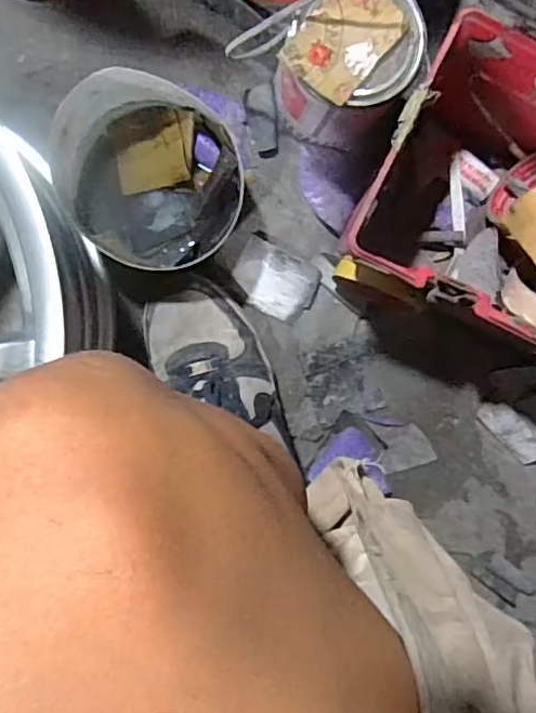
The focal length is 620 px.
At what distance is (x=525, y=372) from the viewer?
2.119ft

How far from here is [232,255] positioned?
600 mm

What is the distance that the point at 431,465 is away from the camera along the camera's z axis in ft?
2.135

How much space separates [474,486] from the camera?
66.3 centimetres

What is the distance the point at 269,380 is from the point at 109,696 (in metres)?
0.460

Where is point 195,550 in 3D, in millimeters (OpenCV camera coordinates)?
(-17, 45, 148)

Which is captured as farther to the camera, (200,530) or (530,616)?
(530,616)

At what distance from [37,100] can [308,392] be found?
0.385 m

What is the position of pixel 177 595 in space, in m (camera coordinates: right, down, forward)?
(-0.020, 0.053, 0.141)

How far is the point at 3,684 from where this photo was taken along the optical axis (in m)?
0.130

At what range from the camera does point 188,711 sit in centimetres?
14.5

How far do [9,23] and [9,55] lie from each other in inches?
1.15

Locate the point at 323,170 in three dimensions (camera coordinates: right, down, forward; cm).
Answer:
(5.3, -17.8, 59.0)

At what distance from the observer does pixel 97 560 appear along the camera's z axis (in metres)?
0.134

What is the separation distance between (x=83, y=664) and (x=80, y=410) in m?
0.055

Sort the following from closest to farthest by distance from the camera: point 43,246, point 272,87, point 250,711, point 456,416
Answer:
point 250,711
point 43,246
point 272,87
point 456,416

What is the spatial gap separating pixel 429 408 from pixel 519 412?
0.295 feet

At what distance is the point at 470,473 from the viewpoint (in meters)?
0.659

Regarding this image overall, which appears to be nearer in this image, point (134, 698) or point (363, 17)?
point (134, 698)

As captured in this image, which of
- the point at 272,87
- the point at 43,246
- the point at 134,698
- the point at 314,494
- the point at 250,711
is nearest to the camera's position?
the point at 134,698

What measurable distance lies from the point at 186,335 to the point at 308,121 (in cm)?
23.2

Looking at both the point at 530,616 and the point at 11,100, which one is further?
the point at 530,616

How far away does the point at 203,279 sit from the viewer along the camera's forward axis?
57.0 cm
